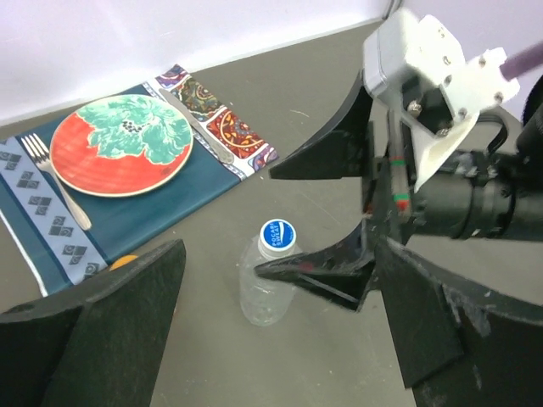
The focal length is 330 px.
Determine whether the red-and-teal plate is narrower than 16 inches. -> Yep.
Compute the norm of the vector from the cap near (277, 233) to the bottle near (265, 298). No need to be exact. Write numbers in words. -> Four inches.
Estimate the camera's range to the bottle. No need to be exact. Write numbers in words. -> Fourteen inches.
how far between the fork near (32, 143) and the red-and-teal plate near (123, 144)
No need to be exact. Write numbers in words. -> Six inches.
